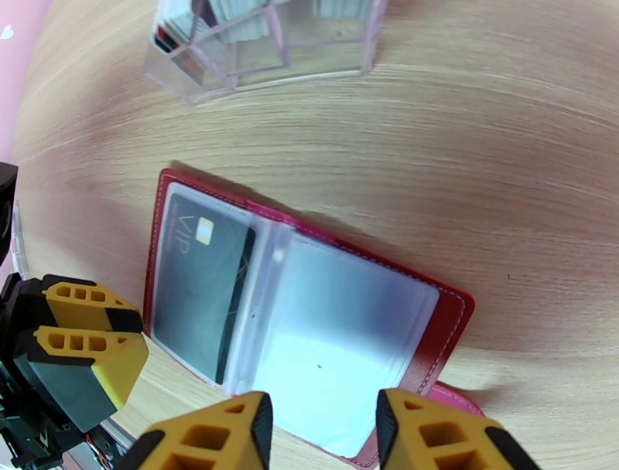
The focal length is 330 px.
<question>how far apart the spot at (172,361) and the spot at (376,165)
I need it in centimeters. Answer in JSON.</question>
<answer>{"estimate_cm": 16.5}</answer>
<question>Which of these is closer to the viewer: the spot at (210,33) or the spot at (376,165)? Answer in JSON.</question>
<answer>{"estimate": "spot at (210,33)"}</answer>
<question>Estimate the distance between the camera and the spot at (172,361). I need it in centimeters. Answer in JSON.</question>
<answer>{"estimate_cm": 17.9}</answer>
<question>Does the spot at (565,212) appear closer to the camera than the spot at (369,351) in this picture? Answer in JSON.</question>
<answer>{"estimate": true}</answer>
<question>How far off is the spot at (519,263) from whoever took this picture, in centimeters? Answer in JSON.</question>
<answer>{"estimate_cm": 10.2}</answer>
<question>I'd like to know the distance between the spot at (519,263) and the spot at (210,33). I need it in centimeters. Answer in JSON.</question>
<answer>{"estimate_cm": 13.3}</answer>
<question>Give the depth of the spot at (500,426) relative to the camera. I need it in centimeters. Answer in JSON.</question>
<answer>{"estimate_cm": 6.0}</answer>
